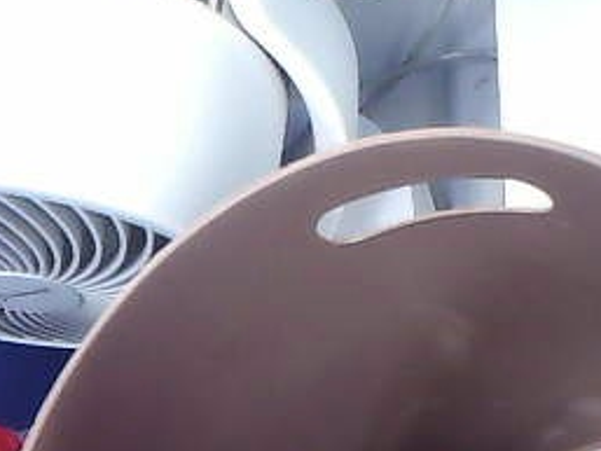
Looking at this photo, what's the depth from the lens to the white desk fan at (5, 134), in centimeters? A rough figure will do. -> 39 centimeters
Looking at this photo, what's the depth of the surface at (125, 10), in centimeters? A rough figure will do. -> 42 centimeters
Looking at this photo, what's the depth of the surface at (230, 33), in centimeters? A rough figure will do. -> 44 centimeters
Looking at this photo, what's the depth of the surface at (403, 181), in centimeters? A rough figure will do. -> 28 centimeters
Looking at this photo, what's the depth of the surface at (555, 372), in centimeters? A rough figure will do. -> 38 centimeters
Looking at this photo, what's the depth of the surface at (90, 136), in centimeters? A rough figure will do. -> 40 centimeters
